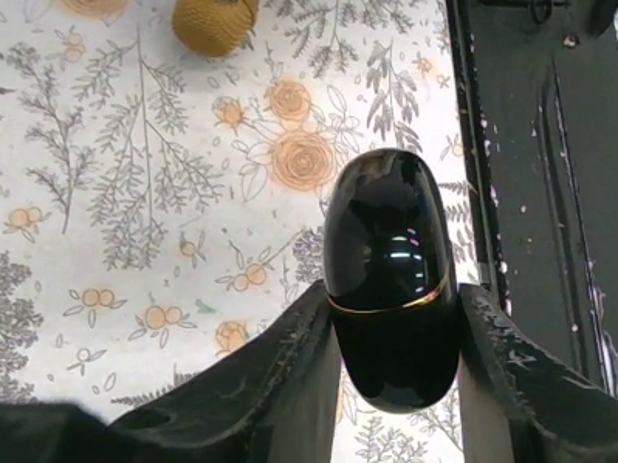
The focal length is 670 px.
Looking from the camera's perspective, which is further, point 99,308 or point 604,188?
point 604,188

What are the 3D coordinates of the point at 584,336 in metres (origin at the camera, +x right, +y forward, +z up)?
(0.179, 0.414, -0.069)

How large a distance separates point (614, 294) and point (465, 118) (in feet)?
0.521

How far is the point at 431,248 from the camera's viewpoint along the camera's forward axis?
4.58 inches

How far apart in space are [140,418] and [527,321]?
0.374 meters

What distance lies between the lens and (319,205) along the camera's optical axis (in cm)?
42.0

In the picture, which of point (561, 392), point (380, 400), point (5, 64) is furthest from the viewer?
point (5, 64)

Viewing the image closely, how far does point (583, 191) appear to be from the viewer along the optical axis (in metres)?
0.437

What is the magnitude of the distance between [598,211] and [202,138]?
0.267 m

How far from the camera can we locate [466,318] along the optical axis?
0.386ft

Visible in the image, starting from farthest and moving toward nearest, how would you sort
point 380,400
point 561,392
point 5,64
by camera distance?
point 5,64 > point 380,400 > point 561,392

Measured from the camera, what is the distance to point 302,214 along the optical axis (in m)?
0.418

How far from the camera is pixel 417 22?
18.04 inches

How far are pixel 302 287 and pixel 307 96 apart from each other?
0.409 feet

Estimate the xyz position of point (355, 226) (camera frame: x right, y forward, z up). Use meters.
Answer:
(0.009, 0.119, 0.001)

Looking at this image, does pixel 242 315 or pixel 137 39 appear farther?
pixel 137 39

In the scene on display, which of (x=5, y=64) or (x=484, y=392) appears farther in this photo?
(x=5, y=64)

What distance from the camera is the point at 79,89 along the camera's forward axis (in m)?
0.423

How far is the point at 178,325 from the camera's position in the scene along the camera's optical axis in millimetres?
395

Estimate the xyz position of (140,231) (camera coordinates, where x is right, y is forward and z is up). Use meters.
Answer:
(-0.096, 0.406, 0.000)

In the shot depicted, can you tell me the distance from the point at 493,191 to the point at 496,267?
0.167ft

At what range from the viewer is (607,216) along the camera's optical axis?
0.435 metres

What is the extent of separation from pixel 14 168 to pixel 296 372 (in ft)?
1.175
